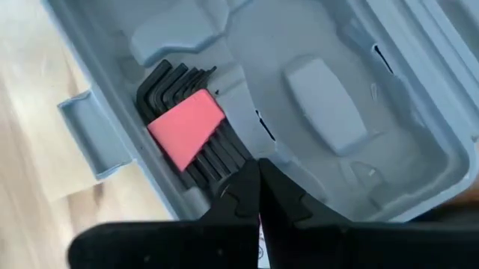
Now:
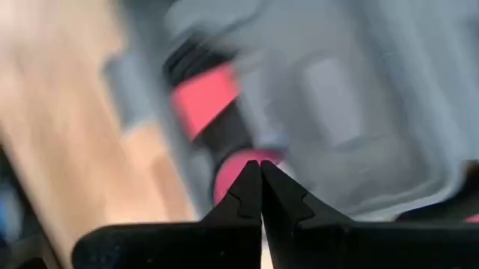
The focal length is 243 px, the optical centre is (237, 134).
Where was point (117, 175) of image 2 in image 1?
[17, 210]
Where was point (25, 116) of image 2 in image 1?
out of view
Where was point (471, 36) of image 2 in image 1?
[385, 104]
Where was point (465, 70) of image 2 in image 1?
[379, 136]
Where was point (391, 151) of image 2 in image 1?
hidden
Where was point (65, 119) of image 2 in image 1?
out of view
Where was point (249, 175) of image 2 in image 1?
on the gripper
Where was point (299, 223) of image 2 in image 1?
on the gripper
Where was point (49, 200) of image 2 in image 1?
out of view
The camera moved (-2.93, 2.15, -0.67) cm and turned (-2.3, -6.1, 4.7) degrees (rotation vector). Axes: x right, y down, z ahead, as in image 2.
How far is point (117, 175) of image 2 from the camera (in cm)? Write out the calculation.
In image 1: (17, 210)
Lens distortion: small
Without the rotation = (17, 210) rotated by (2.3, 6.1, -4.7) degrees = (68, 209)
Disparity in x = 68 - 117 = -49 px
Pixels from centre = 68 - 237 = -169 px
Depth = (focal length * move right - pixels from centre * move ahead) / disparity = (243 * (-2.93) - (-169) * (-0.67)) / (-49) = (-711.99 - 113.23) / (-49) = -825.22 / (-49) = 16.8 cm
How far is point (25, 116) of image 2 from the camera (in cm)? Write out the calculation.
In image 1: out of view, so can't triangulate
Depth by eye: about 17.9 cm
